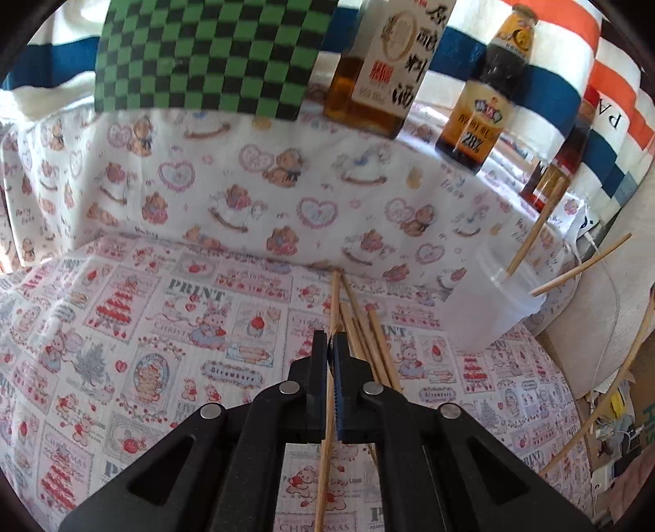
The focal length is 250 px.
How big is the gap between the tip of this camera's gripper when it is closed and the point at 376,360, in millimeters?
90

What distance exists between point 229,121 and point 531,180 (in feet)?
1.331

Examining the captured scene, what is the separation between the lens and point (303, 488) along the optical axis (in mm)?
115

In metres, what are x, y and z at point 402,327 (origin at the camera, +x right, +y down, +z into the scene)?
(0.078, 0.055, 0.244)

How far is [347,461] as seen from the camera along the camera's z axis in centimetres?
13.6

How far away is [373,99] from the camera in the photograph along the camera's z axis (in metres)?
0.161

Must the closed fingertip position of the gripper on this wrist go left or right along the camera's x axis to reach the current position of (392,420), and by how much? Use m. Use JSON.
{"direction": "right", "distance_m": 0.020}

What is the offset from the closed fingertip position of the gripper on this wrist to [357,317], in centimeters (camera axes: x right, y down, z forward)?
(3.0, 0.7, 10.2)

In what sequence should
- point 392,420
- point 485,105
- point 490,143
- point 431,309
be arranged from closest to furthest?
point 392,420 → point 485,105 → point 490,143 → point 431,309

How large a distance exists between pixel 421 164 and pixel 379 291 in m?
0.142

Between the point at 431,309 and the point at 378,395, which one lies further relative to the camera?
the point at 431,309

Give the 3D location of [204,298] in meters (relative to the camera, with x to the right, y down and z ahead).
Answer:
(-0.104, 0.021, 0.198)

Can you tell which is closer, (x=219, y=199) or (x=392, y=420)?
(x=392, y=420)

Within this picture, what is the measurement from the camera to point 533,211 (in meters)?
0.254

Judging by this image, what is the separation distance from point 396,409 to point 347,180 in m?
0.178

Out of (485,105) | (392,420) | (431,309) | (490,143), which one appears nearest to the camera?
(392,420)

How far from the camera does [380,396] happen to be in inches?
2.96

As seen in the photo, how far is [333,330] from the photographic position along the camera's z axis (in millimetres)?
211

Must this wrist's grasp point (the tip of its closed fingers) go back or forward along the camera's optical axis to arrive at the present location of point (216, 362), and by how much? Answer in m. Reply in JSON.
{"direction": "forward", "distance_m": 0.032}

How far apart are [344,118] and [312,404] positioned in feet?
0.643

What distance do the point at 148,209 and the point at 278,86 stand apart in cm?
16.8

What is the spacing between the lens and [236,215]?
214mm

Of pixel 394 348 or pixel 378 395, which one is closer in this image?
pixel 378 395

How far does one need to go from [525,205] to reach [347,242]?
25.2 centimetres

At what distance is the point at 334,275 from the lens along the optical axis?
0.261 m

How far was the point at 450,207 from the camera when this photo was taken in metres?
0.218

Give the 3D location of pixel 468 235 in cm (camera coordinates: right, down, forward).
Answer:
(15.5, -4.1, 24.1)
